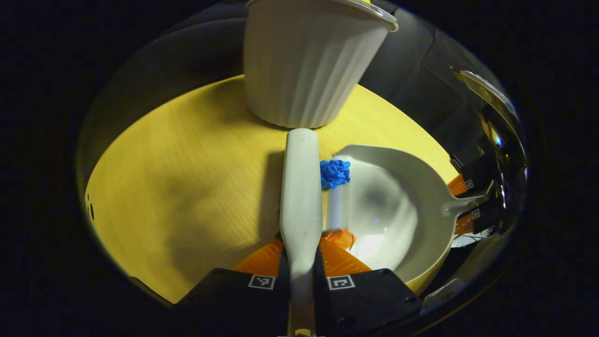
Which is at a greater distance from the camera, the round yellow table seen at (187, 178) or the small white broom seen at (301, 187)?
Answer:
The round yellow table, by depth.
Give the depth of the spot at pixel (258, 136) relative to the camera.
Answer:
Roughly 0.213 metres from the viewpoint.
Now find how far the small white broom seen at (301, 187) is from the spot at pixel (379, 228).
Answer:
Close to 0.131 metres.
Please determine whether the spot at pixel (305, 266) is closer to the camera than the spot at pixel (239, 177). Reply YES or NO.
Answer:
YES
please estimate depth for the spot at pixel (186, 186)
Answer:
Roughly 0.155 metres from the viewpoint.
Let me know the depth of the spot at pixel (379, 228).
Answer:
Around 0.162 metres.
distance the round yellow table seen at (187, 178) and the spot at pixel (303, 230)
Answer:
About 0.167 metres apart.
